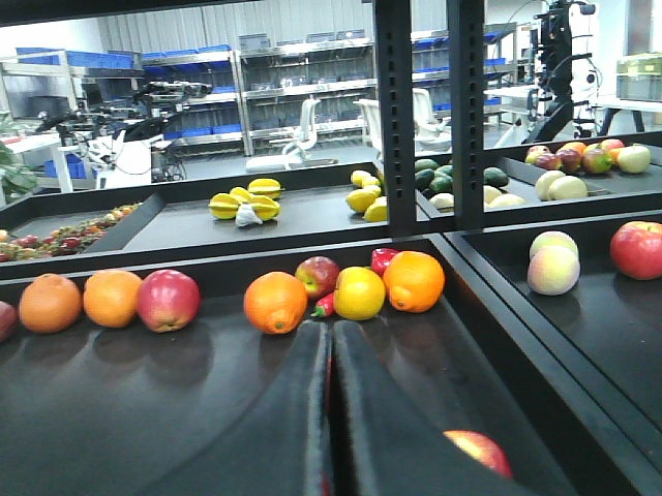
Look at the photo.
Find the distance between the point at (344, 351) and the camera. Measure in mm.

100 millimetres.

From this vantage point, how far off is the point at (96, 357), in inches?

29.9 inches.

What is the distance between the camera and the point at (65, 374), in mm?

716 millimetres.

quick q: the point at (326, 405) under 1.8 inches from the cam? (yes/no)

No.

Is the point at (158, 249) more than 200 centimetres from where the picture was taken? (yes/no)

No.

